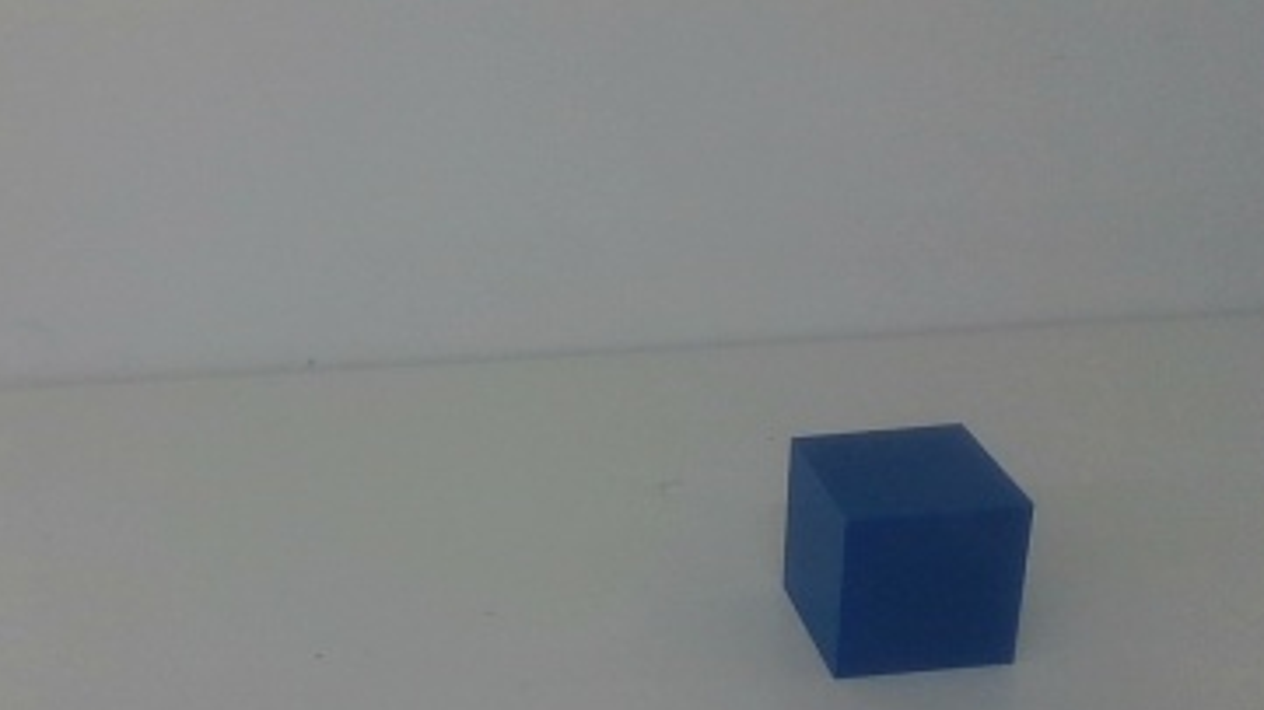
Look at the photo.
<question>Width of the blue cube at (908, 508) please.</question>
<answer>The estimated width of the blue cube at (908, 508) is 6.8 centimetres.</answer>
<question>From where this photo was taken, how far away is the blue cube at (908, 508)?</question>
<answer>From the lens, the blue cube at (908, 508) is about 42.3 centimetres away.</answer>
